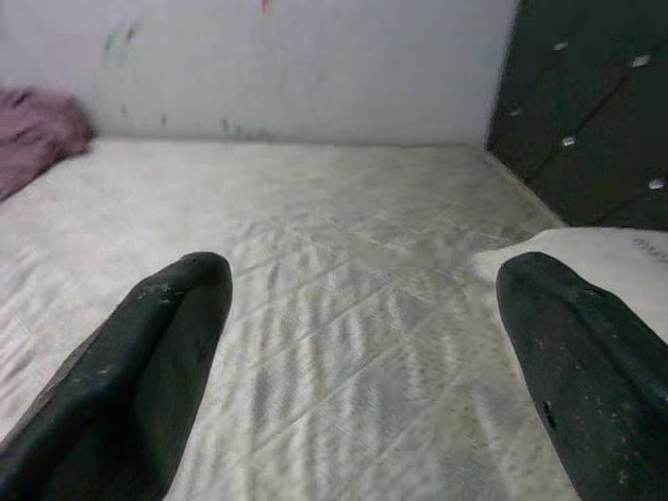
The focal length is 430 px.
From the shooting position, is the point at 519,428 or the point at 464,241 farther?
the point at 464,241

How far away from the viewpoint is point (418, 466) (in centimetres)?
46.4

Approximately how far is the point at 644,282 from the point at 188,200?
859 millimetres

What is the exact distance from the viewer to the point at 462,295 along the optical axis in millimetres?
722

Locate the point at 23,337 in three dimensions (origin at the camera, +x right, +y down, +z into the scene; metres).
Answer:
(-0.443, 0.125, 0.604)

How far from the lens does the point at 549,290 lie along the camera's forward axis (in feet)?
0.269

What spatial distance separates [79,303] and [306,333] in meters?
0.363

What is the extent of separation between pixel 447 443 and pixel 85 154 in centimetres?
118.8

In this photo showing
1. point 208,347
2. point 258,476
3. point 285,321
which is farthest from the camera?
point 285,321

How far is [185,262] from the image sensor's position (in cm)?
9.1

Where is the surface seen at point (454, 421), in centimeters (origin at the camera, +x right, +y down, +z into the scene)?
(14.4, 20.9, 51.6)

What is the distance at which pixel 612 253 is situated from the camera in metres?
0.558

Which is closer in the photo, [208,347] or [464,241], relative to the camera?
[208,347]

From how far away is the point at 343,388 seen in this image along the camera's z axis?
1.799 feet

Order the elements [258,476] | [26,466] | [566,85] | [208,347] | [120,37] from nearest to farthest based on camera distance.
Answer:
[26,466] < [208,347] < [258,476] < [566,85] < [120,37]

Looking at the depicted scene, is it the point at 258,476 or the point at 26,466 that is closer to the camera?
the point at 26,466

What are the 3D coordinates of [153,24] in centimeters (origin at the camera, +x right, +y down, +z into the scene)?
(-50.1, -62.2, 117.3)

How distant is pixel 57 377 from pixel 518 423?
0.563 m

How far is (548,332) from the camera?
82 mm

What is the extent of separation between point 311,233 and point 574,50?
0.689 meters

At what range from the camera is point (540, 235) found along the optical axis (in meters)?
0.657

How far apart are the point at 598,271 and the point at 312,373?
0.387 meters

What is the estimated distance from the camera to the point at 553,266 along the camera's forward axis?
0.300ft
